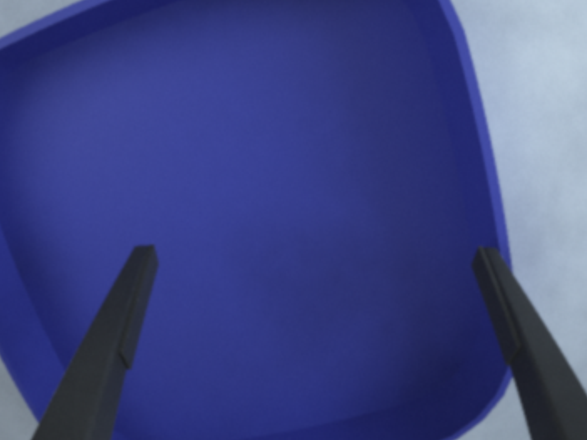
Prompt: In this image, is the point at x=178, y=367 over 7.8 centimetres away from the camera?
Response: yes

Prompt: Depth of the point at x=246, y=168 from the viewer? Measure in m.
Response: 0.157 metres, roughly.

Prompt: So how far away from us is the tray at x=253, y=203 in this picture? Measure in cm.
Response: Its depth is about 16.1 centimetres.

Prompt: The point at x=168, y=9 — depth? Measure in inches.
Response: Somewhere near 5.6 inches.

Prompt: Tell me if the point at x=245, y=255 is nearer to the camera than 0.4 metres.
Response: yes

